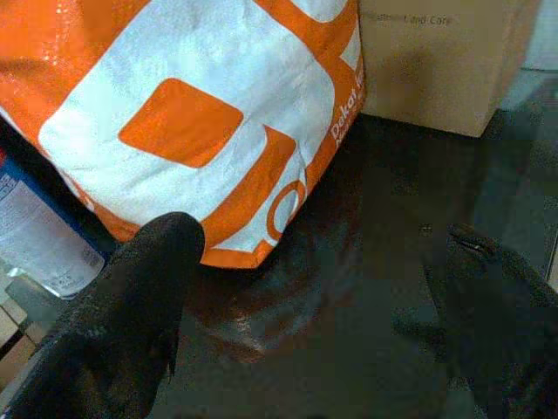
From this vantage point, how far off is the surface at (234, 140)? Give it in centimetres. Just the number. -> 24.8
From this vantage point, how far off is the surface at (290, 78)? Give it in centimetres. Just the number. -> 26.5
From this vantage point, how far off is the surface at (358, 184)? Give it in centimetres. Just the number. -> 38.0
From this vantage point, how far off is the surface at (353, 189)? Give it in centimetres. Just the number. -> 37.8
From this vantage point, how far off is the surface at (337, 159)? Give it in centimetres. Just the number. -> 40.7
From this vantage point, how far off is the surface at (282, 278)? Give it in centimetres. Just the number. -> 33.8
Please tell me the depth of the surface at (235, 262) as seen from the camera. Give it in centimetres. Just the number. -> 31.5
